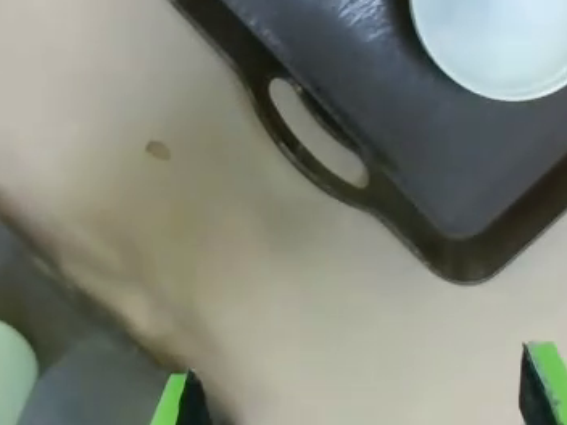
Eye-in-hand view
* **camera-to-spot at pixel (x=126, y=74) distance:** 0.327 metres
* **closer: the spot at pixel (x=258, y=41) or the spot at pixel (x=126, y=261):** the spot at pixel (x=258, y=41)
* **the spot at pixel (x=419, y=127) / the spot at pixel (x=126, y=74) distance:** 0.176 metres
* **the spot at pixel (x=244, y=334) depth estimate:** 0.400 metres
